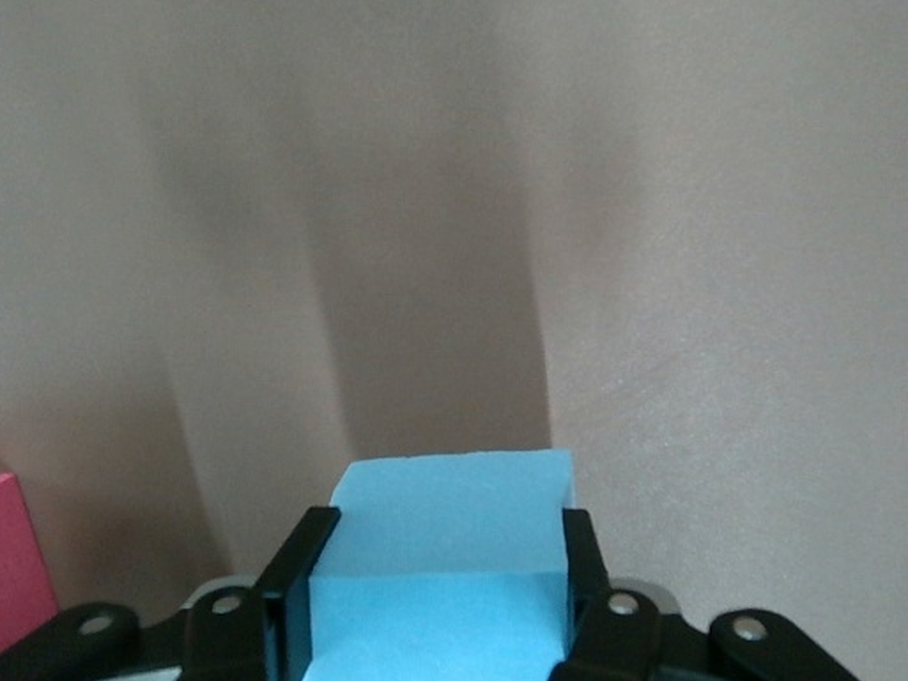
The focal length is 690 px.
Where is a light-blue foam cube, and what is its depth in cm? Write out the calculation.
Position in the image: (441, 577)
Edge pixels: (310, 588), (569, 588)
Size in the image = 569 - 310 = 259 px
Real size ≈ 4.8 cm
Depth = focal length × real size / size in the image = 690 × 4.8 / 259 = 12.8 cm
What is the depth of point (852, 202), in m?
0.20
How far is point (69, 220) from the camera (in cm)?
22.1
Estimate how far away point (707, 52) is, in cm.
18.8
